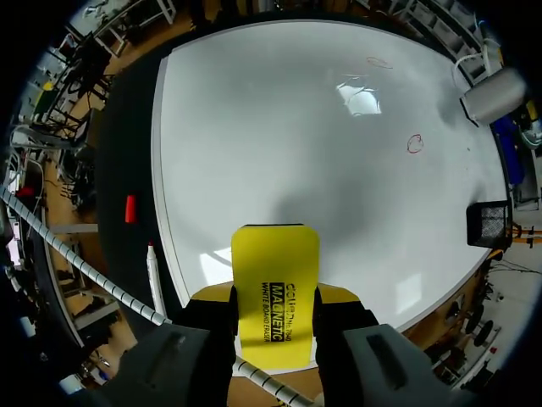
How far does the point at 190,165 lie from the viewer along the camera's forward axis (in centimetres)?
19.0

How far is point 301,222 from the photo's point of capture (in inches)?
7.28

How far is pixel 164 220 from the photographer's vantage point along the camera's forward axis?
188 mm

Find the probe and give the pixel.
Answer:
[495,93]

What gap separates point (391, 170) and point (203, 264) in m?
0.252

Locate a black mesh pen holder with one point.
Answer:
[488,222]

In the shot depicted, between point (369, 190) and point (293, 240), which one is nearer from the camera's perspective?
point (293, 240)

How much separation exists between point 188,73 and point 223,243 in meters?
0.266

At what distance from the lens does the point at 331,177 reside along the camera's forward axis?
0.186m

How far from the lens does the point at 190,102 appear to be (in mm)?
195

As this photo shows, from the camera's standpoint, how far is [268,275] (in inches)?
3.44

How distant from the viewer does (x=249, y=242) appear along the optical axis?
8.9 cm

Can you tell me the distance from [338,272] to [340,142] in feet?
0.484

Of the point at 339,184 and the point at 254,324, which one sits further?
the point at 339,184

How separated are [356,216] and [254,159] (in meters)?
0.128

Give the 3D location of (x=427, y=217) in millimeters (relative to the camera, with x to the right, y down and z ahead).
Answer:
(211, 14, 182)

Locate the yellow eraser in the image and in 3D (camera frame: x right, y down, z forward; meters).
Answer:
(276, 271), at (0.001, 0.033, 0.087)

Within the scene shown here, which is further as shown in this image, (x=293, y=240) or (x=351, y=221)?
(x=351, y=221)

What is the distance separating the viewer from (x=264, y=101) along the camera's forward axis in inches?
7.57

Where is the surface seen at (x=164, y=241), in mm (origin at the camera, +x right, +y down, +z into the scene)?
(-136, 41, 187)
